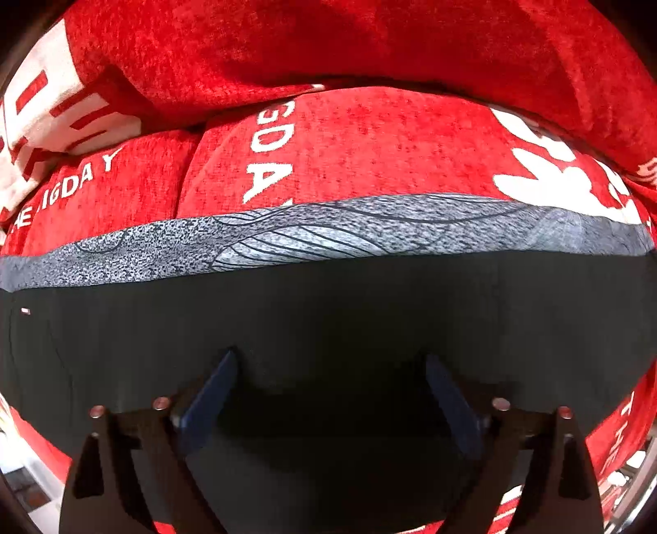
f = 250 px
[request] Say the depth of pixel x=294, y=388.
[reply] Roughly 14.3 cm.
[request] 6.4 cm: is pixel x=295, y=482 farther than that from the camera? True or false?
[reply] True.
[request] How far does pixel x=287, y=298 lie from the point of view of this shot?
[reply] Roughly 15.4 cm.
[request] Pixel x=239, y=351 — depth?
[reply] Roughly 14.6 cm.
